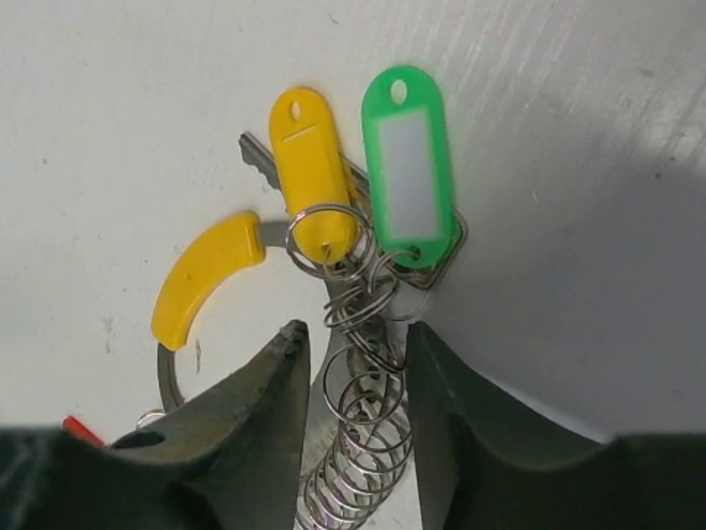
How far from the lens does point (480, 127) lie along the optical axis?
4.98 inches

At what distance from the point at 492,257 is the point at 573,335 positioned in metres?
0.025

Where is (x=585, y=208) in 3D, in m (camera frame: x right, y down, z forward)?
(0.048, -0.012, 0.116)

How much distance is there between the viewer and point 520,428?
7.9 cm

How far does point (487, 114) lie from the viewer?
125 mm

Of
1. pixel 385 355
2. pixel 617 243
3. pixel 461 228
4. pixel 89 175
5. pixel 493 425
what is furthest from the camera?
pixel 89 175

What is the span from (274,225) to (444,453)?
11.2 cm

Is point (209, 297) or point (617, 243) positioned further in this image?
point (209, 297)

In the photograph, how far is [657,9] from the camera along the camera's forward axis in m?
0.100

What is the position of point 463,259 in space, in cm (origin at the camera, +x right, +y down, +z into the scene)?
(2.7, -0.1, 13.7)

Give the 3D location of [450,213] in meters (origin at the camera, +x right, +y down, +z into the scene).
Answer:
(0.023, -0.012, 0.135)

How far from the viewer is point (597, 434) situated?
0.126 metres

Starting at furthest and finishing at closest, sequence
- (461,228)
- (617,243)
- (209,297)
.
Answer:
(209,297), (461,228), (617,243)

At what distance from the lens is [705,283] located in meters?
0.105

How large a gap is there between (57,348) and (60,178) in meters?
0.100

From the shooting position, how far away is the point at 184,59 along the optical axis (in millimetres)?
185

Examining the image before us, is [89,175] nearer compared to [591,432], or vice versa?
[591,432]

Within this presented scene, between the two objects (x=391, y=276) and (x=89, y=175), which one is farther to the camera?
(x=89, y=175)

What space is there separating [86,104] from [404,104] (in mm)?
155

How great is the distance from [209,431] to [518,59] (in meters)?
0.094

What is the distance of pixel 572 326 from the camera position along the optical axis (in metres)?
0.124

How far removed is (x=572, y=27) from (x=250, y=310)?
0.427 ft

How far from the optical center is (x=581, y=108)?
11.2 centimetres
